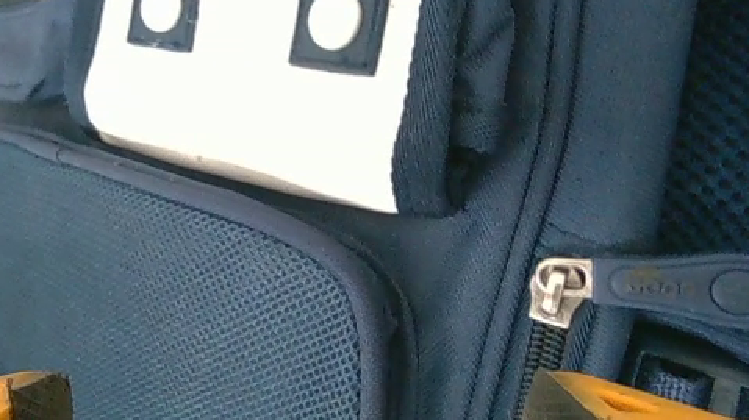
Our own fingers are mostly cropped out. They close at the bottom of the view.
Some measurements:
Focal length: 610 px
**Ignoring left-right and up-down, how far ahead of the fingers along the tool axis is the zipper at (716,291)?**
Around 0.8 inches.

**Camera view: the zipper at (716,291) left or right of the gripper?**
Right.

